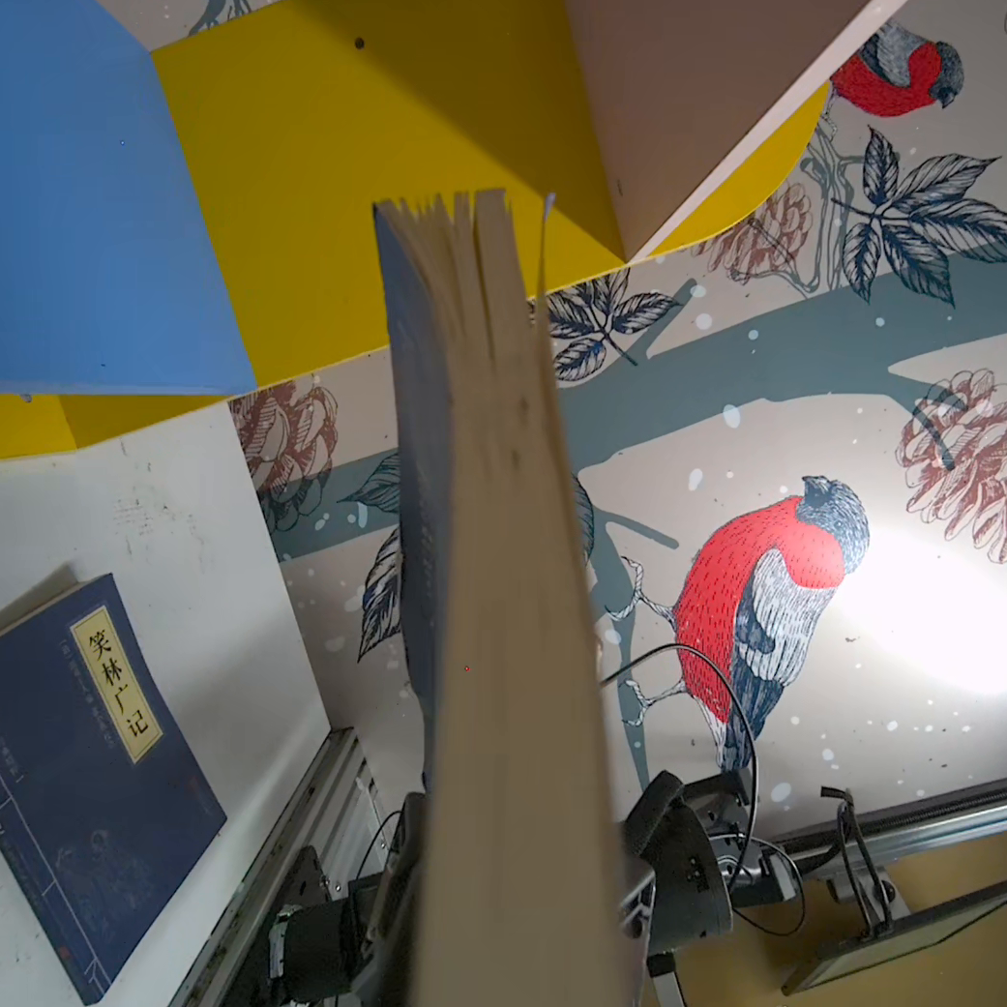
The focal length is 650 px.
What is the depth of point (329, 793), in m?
0.710
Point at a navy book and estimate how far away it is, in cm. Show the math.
Location: (48, 712)
Edge pixels: (9, 626), (160, 911)
Size in the image = sqrt((160 - 9)**2 + (911 - 626)**2) = 323 px
True size ~ 18.8 cm
Depth = focal length * true size / size in the image = 650 * 18.8 / 323 = 37.8 cm
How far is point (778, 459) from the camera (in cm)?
73.6
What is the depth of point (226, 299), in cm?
42.1
